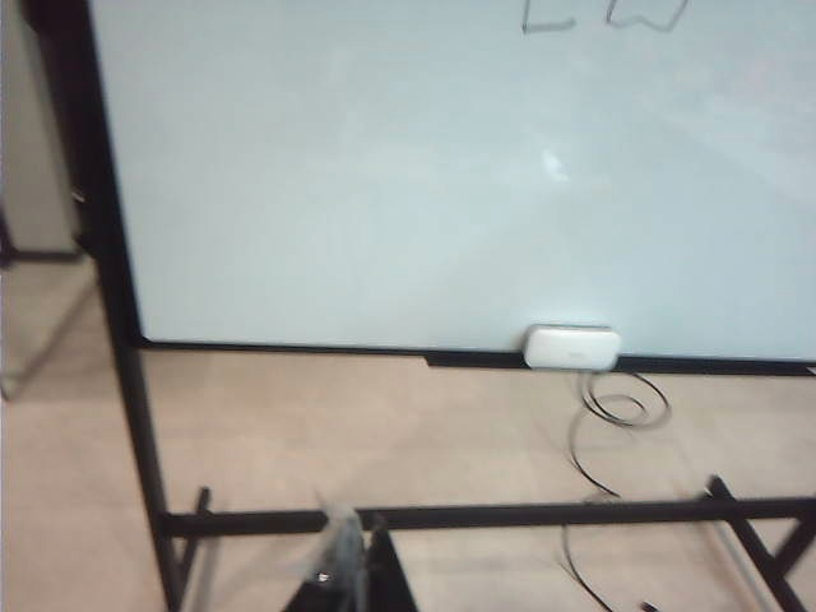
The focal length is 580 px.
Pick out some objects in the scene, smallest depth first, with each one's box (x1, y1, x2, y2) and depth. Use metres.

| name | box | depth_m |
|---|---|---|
| whiteboard | [91, 0, 816, 360] | 0.674 |
| black cable | [561, 374, 672, 612] | 1.802 |

